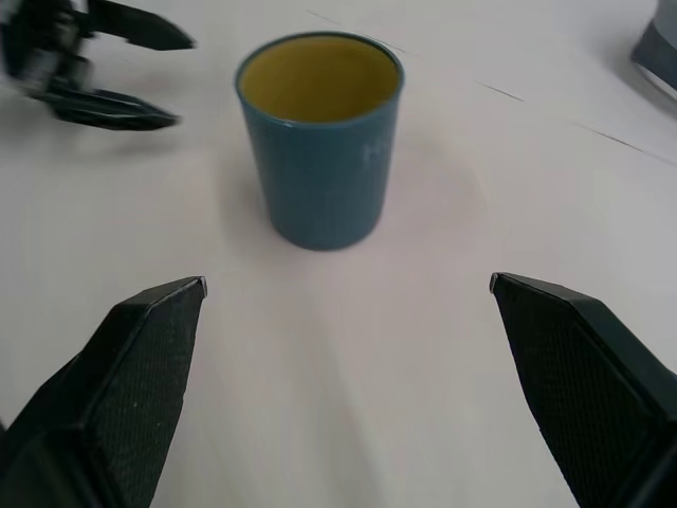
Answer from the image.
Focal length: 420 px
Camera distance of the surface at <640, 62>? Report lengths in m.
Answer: 0.338
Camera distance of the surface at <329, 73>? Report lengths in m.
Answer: 0.212
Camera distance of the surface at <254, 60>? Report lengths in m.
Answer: 0.189
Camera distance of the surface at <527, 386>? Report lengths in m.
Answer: 0.086
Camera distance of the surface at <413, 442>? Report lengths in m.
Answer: 0.180
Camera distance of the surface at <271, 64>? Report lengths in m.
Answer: 0.198
